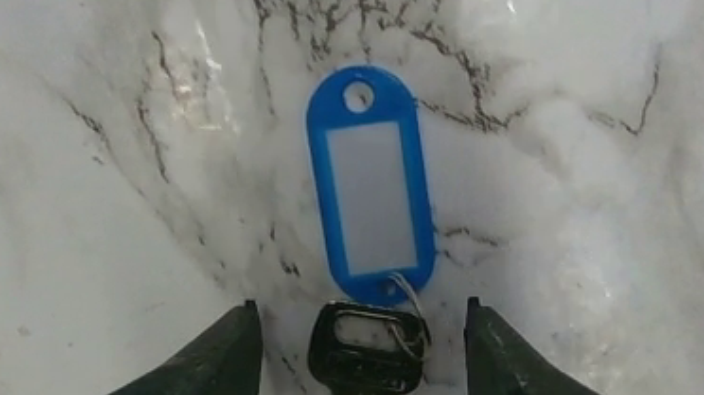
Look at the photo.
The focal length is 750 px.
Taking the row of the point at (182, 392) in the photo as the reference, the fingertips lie above it.
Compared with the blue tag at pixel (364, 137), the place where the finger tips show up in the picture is lower.
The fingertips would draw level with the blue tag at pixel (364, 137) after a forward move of 3 cm.
